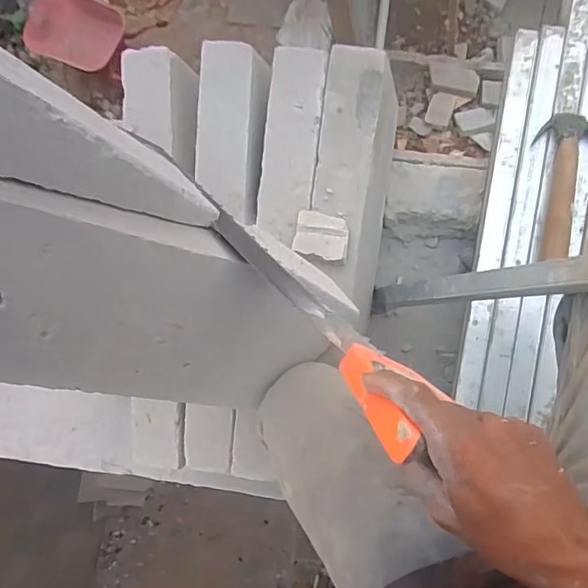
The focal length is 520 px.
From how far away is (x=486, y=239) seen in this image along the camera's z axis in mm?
794

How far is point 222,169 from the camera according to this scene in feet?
2.570

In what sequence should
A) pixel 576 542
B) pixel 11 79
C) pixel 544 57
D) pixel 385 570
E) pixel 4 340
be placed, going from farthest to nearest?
pixel 544 57 → pixel 385 570 → pixel 4 340 → pixel 11 79 → pixel 576 542

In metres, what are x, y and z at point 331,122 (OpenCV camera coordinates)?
(0.057, -0.226, 0.744)

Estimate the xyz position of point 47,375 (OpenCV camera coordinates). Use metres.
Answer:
(-0.197, 0.070, 0.446)

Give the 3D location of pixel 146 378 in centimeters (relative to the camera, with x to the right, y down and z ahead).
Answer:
(-14.2, 8.6, 52.6)

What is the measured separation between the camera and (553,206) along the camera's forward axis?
29.62 inches

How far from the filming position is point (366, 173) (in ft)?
2.369

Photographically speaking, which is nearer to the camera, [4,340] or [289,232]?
[4,340]

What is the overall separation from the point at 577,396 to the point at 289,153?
19.47 inches

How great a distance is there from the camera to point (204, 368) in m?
0.558

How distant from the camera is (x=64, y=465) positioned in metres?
1.051

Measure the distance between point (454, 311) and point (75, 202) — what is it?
671 mm

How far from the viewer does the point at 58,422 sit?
41.79 inches

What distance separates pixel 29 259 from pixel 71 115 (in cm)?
9.2

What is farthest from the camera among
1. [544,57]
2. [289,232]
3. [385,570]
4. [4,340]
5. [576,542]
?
[544,57]

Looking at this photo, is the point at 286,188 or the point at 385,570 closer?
the point at 385,570

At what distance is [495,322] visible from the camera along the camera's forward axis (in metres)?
0.764

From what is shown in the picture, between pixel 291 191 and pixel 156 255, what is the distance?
364 millimetres

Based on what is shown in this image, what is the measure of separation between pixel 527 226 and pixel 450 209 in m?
0.149

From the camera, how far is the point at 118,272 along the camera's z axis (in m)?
0.417

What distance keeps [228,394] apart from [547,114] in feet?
2.101

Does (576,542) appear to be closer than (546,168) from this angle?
Yes
